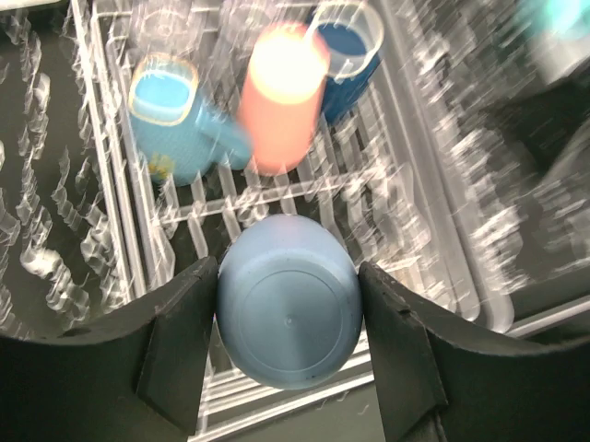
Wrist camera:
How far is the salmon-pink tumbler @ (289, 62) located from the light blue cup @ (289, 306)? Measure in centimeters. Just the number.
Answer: 23.1
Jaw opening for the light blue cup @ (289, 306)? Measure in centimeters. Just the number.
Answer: 5.1
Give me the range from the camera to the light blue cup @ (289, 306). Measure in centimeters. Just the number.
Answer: 12.5
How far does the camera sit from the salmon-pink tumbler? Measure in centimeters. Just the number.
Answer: 29.1
